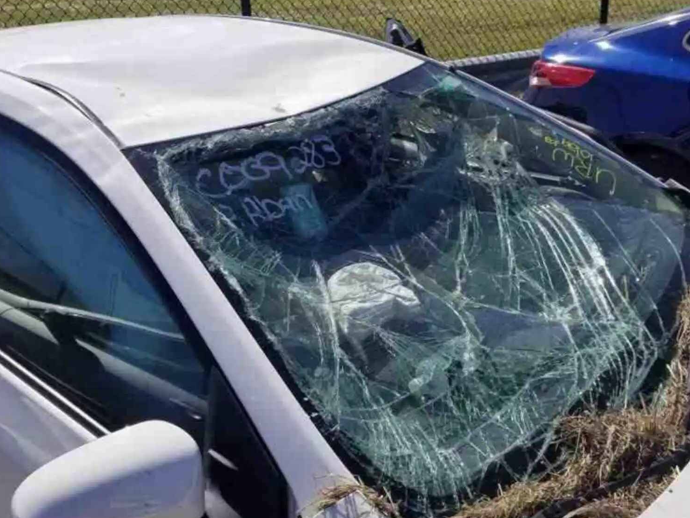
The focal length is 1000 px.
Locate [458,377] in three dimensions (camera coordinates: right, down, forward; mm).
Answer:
(221, 230, 1940)

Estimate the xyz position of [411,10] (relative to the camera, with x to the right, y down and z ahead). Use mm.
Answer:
(793, -2983, 11894)

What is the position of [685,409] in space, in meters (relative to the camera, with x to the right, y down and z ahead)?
(0.66, 0.29, 1.93)

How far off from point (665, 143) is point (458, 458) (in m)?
3.26

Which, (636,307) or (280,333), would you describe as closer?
(280,333)

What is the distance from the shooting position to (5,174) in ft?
7.23

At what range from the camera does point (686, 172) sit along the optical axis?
4.64 meters

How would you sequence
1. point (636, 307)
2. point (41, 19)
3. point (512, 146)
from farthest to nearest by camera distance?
point (41, 19)
point (512, 146)
point (636, 307)

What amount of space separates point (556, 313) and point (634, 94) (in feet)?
9.70

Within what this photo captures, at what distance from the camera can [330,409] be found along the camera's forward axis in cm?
176

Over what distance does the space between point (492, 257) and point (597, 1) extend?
1196 cm

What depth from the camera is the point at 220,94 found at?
2.25m

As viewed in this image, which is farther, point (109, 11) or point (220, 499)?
point (109, 11)

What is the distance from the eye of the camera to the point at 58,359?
2079mm

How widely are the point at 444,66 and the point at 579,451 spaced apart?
1363 mm

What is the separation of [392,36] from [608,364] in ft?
6.97

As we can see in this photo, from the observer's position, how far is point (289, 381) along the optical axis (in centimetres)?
175

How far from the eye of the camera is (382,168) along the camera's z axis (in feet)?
7.90

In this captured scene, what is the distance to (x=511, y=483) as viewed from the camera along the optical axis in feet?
5.75

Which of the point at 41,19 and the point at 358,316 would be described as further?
the point at 41,19

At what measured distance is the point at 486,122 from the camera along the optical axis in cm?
273

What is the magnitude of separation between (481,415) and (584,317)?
16.3 inches

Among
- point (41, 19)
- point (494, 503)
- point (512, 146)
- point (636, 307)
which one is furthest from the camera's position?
point (41, 19)
